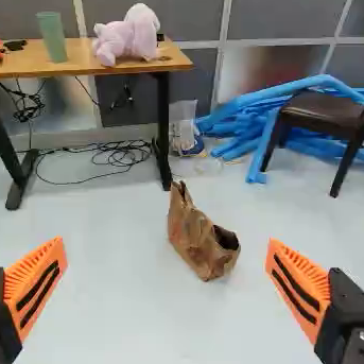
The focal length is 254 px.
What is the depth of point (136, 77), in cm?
170.4
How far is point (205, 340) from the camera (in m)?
0.920
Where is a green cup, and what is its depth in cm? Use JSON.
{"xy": [52, 37], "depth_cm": 99.8}
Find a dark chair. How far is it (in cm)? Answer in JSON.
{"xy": [337, 115], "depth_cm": 134.8}
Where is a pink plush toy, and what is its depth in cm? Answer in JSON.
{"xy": [127, 35], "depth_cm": 102.6}
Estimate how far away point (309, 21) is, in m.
1.704
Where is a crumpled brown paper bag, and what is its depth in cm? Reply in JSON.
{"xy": [200, 237], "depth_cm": 102.0}
